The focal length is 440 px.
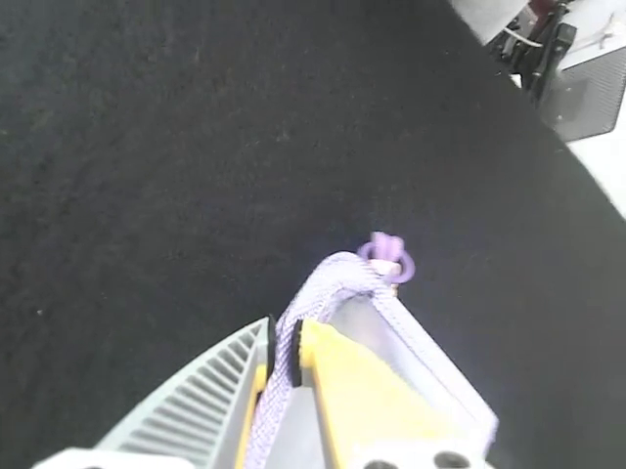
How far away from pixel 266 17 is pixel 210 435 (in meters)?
0.14

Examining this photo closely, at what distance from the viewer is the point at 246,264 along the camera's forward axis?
160 millimetres

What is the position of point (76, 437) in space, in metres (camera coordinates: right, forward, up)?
(-0.069, 0.136, -0.063)

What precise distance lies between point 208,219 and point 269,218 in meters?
0.02

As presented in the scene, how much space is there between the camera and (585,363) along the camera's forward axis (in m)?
0.25

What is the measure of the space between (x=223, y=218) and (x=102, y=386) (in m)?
0.07

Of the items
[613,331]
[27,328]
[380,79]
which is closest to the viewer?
[27,328]

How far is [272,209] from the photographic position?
0.541 feet

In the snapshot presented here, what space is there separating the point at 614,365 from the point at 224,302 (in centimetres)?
24.7

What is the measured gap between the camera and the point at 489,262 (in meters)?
0.22

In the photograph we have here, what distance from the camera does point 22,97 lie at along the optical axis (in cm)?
12.9

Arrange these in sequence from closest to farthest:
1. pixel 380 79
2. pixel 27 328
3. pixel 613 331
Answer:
1. pixel 27 328
2. pixel 380 79
3. pixel 613 331

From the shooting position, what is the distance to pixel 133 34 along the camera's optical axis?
0.14 meters

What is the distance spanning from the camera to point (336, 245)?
178 mm

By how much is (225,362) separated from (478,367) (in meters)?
0.16

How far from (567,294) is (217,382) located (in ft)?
0.73

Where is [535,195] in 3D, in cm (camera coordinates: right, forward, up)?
(12.2, 23.4, 1.8)

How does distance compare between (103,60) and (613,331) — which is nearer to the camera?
(103,60)

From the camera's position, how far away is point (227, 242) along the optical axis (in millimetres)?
157

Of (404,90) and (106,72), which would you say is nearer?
(106,72)

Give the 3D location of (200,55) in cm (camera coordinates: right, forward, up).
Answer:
(-3.5, 15.3, 6.0)

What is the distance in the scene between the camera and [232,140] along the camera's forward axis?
15.8 cm
